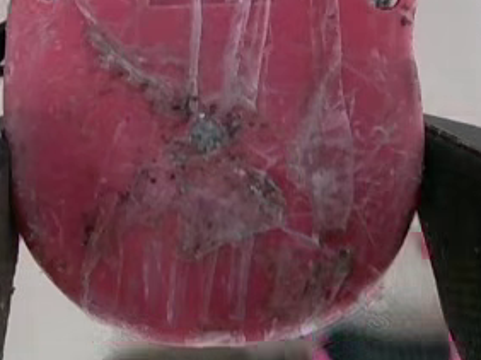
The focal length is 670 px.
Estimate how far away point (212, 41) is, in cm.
8.8
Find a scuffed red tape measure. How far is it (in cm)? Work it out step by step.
Location: (214, 103)
Edge pixels: (11, 141), (422, 129)
Apparent size = sqrt((422 - 11)^2 + (141 - 129)^2) = 411 px
Actual size ≈ 5.5 cm
Depth = focal length * actual size / apparent size = 670 * 5.5 / 411 = 9.0 cm
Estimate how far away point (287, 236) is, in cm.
8.6
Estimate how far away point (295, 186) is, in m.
0.086
